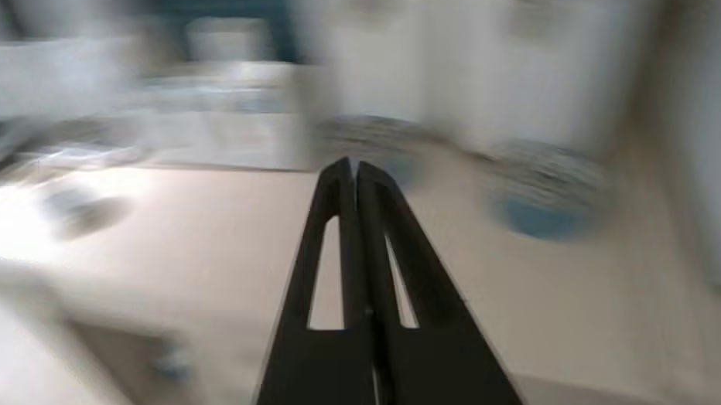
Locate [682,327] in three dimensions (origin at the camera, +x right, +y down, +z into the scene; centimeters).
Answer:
(30.0, 11.8, 50.5)

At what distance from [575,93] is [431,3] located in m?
0.207

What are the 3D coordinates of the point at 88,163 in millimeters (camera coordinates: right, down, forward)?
(-471, -68, 821)

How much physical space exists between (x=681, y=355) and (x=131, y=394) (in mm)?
928

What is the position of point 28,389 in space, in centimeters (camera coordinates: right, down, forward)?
(-75.8, 42.8, 106.8)

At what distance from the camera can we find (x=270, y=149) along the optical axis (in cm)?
73.3

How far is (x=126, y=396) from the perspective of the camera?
0.955 metres

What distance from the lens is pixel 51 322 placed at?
2.525ft

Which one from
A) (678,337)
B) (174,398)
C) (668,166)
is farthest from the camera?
(174,398)

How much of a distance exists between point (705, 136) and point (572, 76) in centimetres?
16.2

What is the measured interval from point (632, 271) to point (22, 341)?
0.955 metres

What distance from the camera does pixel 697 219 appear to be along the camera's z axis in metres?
0.616

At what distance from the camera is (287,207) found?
2.341 ft

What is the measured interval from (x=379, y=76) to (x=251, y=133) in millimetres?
201

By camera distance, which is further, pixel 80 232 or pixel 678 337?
pixel 80 232

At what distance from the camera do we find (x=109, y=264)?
2.162ft

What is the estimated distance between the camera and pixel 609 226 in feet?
2.094

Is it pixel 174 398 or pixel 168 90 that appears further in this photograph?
pixel 174 398

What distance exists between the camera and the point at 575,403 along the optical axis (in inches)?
20.42

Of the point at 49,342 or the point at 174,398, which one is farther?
the point at 174,398

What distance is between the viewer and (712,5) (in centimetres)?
61.1

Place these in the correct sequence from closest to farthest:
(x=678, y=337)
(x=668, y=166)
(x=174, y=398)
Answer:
(x=678, y=337)
(x=668, y=166)
(x=174, y=398)

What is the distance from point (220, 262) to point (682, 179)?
1.918ft
